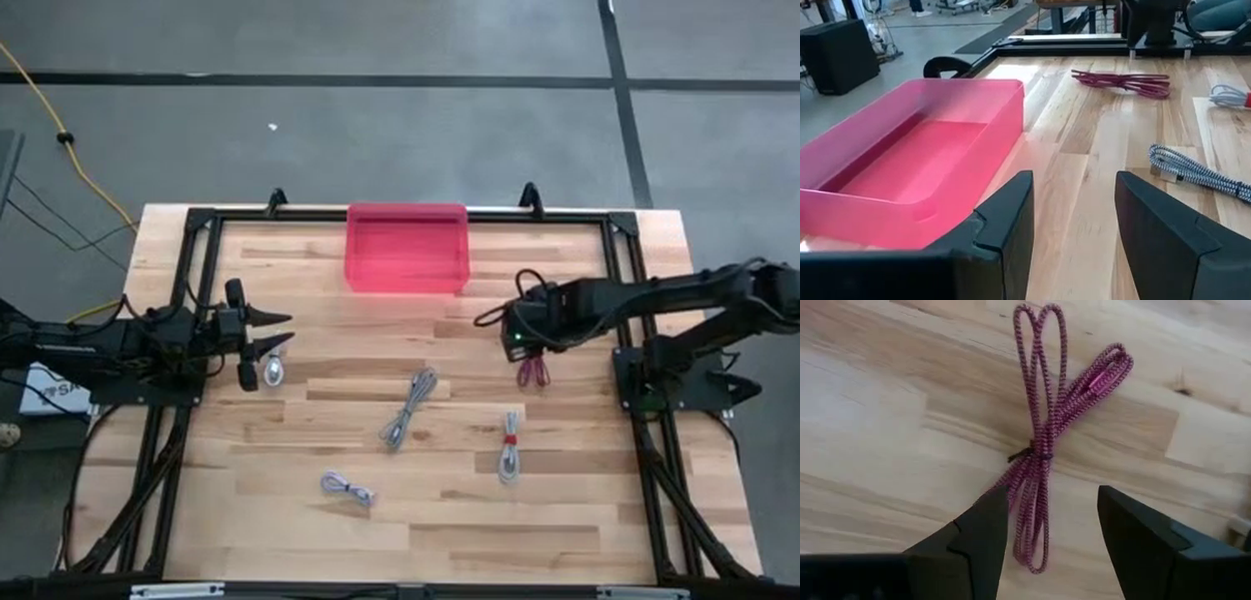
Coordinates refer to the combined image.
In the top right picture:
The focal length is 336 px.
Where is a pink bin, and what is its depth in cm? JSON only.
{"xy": [905, 164], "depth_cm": 41.0}
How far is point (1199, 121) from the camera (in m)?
0.439
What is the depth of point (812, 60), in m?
2.915
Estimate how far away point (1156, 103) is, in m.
0.496
